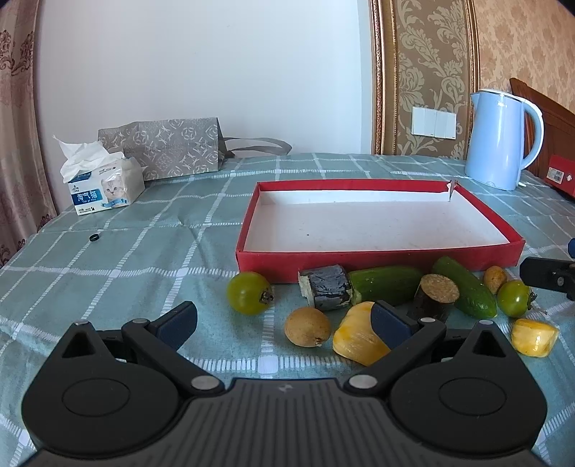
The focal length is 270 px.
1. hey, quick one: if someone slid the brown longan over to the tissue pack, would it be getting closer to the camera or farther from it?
farther
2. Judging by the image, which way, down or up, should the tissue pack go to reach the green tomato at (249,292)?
down
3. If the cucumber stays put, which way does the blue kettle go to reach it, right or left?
left
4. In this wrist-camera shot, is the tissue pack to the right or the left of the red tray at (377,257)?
left
